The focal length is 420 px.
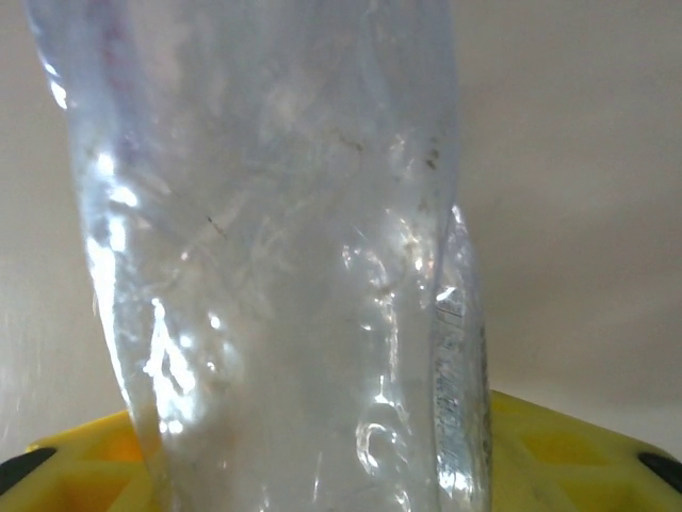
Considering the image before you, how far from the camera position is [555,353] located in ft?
0.314

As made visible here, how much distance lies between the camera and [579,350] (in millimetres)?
95

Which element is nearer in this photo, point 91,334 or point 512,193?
point 512,193

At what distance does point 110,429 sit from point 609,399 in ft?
0.345

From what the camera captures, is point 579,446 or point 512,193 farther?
point 512,193

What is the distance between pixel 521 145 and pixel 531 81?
0.012m

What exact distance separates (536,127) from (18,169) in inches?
4.87

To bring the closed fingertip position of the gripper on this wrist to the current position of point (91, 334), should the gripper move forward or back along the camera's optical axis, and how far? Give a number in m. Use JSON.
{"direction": "forward", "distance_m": 0.021}

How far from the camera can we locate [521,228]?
9.0 cm

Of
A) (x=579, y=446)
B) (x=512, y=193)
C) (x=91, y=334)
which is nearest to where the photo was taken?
(x=579, y=446)

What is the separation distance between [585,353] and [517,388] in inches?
0.68

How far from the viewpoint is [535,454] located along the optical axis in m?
0.069

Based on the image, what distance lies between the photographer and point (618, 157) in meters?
0.084

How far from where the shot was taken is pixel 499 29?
81mm

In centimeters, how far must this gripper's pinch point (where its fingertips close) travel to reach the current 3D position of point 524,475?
4.3

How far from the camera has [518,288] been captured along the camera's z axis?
9.3 cm

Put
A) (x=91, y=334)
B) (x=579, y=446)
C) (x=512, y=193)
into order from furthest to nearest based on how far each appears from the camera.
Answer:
(x=91, y=334), (x=512, y=193), (x=579, y=446)

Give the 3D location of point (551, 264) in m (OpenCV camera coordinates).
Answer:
(0.046, 0.002, 0.091)

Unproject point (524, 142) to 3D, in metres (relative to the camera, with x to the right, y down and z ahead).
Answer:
(0.038, -0.023, 0.086)

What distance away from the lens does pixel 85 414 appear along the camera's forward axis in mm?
122

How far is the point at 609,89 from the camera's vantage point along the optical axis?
0.081 metres

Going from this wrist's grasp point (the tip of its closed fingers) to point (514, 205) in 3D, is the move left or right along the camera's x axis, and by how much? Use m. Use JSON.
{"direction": "right", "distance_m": 0.036}

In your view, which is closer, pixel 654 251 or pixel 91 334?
pixel 654 251

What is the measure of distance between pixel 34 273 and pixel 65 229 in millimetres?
16

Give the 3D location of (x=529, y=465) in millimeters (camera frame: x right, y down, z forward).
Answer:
(28, 30, 60)

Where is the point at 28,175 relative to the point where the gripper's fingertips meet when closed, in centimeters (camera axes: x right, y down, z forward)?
(-8.0, -5.4, 1.1)

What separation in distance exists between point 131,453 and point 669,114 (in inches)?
4.59
